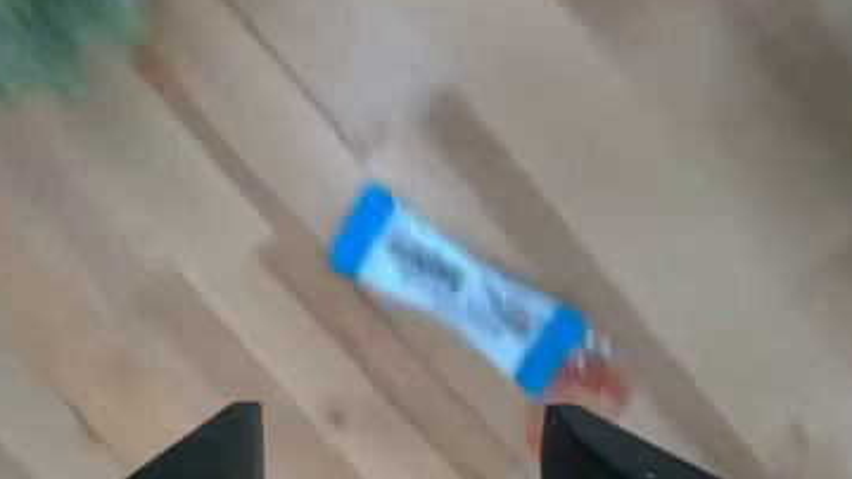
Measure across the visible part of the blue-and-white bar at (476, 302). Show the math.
Real size ≈ 9.9 cm
Opposite edges: (342, 217), (570, 361)
Size in pixels = sqrt((570 - 342)^2 + (361 - 217)^2) = 270 px
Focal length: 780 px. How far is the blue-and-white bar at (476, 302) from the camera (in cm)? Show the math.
Distance from the camera = focal length * real size / size in pixels = 780 * 9.9 / 270 = 28.6 cm
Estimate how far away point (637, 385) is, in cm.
29.0
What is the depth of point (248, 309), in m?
0.315
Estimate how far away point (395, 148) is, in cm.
28.1
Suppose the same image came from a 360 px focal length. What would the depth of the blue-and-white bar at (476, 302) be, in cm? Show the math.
Distance from the camera = focal length * real size / size in pixels = 360 * 9.9 / 270 = 13.2 cm
